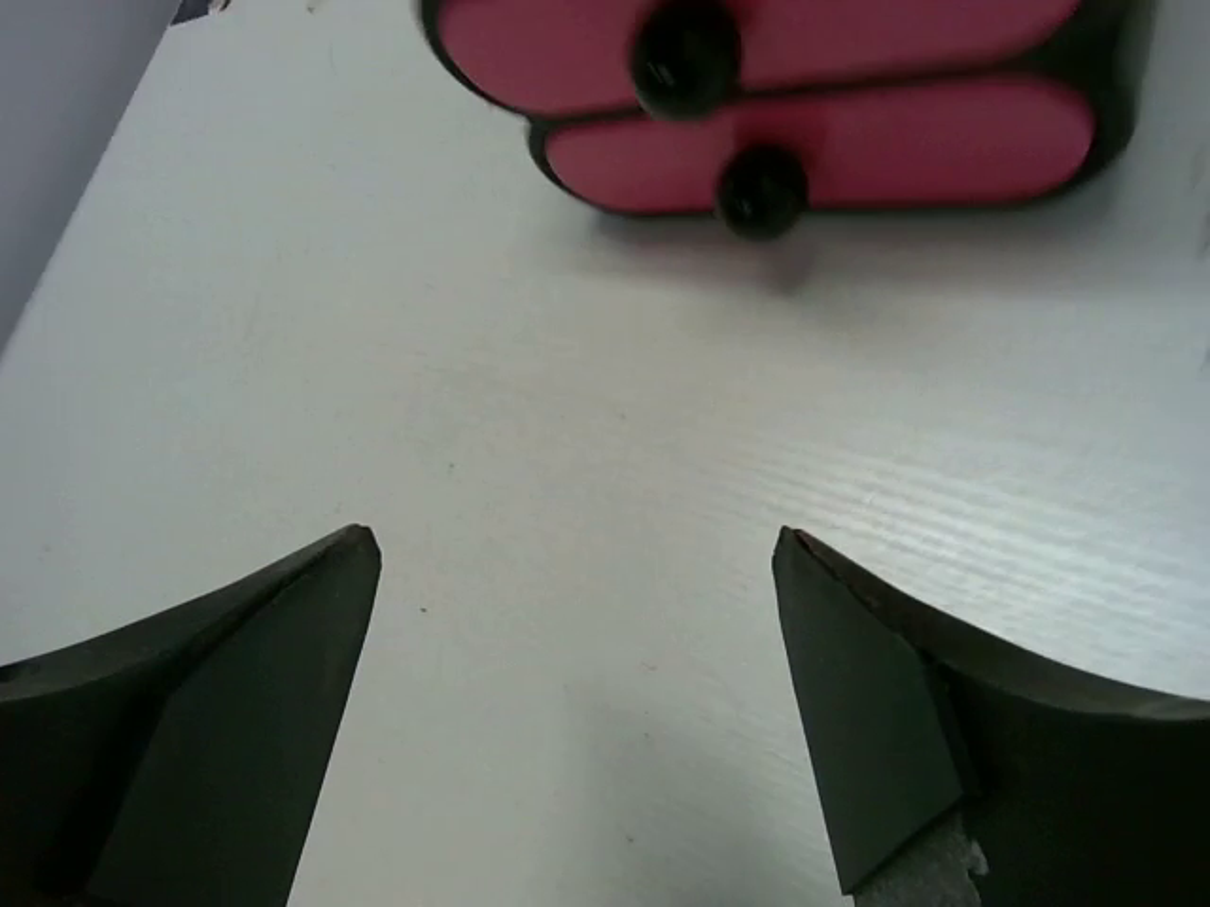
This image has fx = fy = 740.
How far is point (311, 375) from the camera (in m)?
0.397
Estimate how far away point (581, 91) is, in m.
0.223
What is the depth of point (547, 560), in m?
0.280
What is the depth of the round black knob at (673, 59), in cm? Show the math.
Real size ≈ 2.9 cm
Opposite edges: (630, 59), (740, 59)
Size in pixels = 740 − 630 = 110 px
Distance = focal length × real size / size in pixels = 740 × 2.9 / 110 = 19.5 cm
